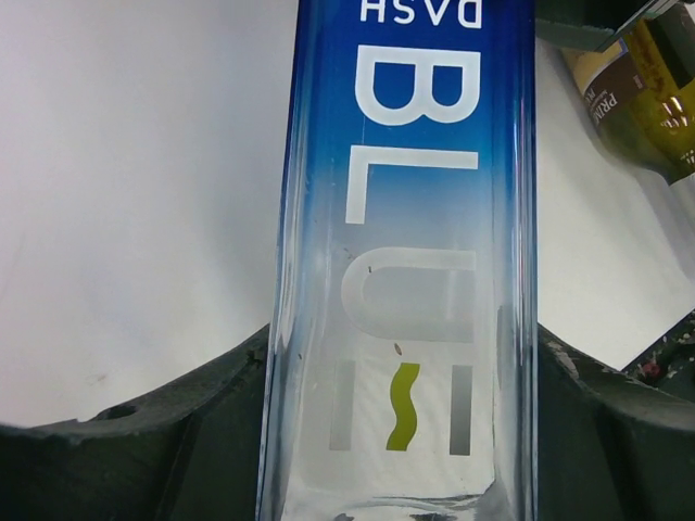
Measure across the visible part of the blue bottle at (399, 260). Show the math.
True size ≈ 5.9 cm
Edges: (279, 260), (534, 260)
Size in pixels = 534 - 279 = 255 px
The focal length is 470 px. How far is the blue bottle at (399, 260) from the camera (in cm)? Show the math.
Depth = focal length · true size / size in pixels = 470 · 5.9 / 255 = 10.9 cm
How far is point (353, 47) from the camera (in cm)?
11.6
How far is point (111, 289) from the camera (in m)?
0.223
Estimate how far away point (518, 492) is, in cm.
9.7
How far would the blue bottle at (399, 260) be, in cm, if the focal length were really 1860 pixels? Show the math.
Depth = focal length · true size / size in pixels = 1860 · 5.9 / 255 = 43.0 cm
